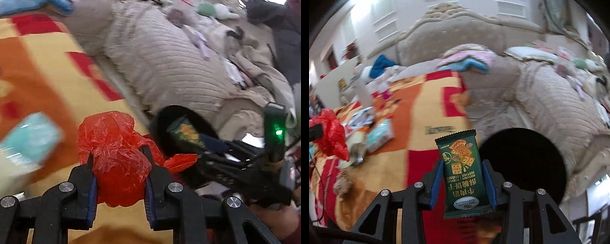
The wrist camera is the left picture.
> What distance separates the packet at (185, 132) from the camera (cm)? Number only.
30.2
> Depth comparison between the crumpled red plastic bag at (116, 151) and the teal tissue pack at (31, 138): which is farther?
teal tissue pack
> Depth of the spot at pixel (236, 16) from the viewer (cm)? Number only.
120.5
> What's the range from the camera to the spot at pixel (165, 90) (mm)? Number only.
959
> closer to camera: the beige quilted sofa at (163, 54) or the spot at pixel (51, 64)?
spot at pixel (51, 64)
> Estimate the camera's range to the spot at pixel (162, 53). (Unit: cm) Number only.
95.0
